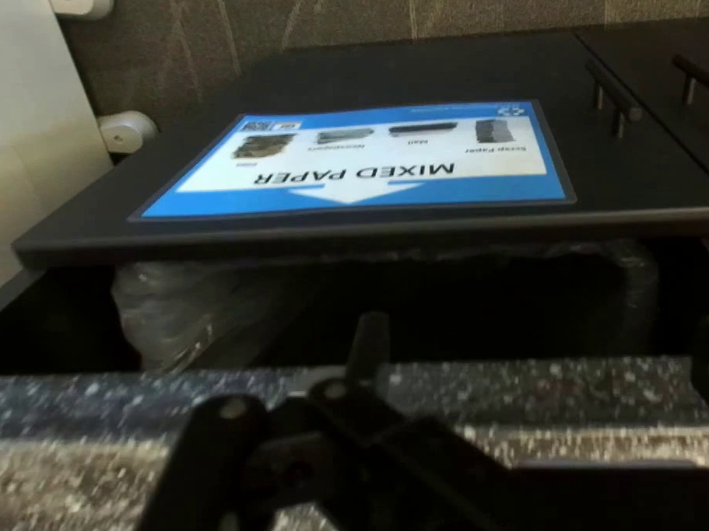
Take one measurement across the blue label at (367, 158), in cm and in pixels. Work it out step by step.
Real size ~ 28.6 cm
Edge pixels: (188, 166), (555, 150)
Apparent size = sqrt((555 - 188)**2 + (166 - 150)**2) = 367 px
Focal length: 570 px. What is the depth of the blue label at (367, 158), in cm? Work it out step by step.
Distance = focal length * real size / apparent size = 570 * 28.6 / 367 = 44.4 cm
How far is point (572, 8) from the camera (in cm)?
90.6
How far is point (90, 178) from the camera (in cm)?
94.5
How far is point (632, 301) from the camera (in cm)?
40.4
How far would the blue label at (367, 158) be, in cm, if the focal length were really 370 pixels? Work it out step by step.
Distance = focal length * real size / apparent size = 370 * 28.6 / 367 = 28.8 cm
